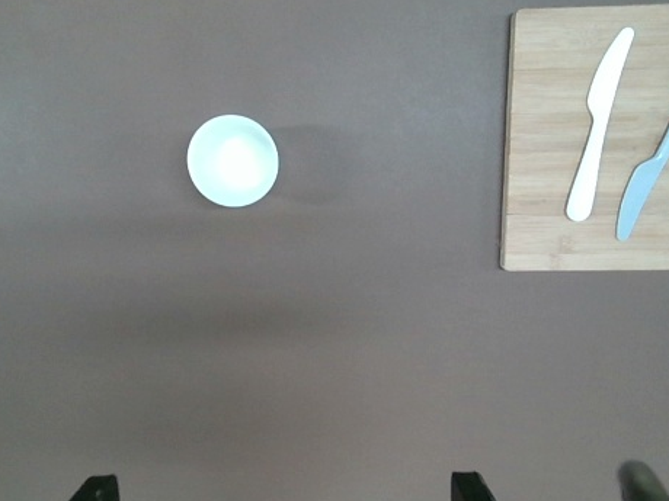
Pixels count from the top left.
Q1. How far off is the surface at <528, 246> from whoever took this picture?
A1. I'd say 54.8 cm.

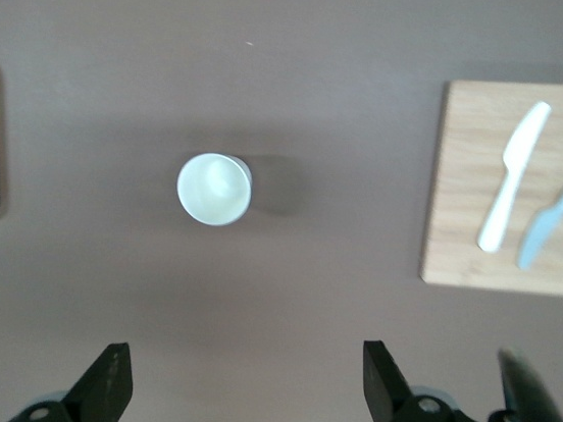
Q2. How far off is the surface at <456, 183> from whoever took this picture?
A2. I'd say 45.8 cm.

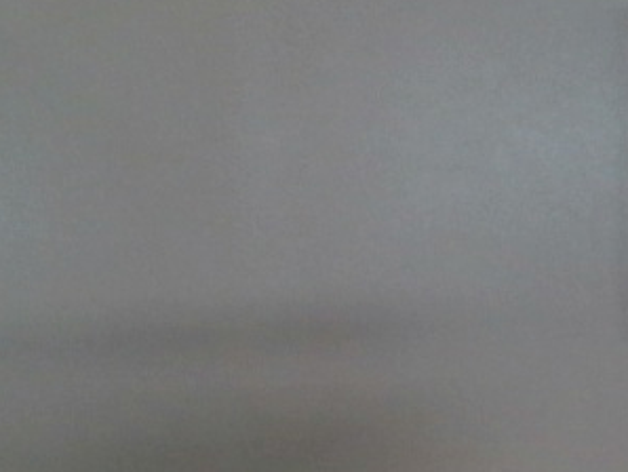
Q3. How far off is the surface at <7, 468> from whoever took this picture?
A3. I'd say 63.7 cm.

